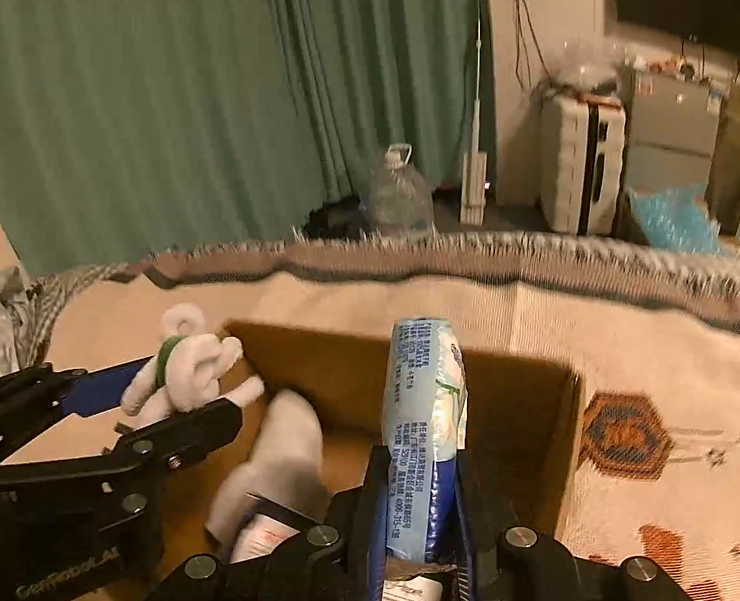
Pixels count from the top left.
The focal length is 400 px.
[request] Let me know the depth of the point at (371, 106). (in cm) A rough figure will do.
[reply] 188
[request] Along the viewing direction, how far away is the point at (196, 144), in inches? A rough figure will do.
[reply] 48
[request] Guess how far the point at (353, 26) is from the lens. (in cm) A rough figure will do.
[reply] 162
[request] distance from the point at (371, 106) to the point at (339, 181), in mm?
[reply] 455
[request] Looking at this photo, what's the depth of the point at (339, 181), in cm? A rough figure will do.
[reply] 214
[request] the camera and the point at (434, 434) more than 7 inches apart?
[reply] No
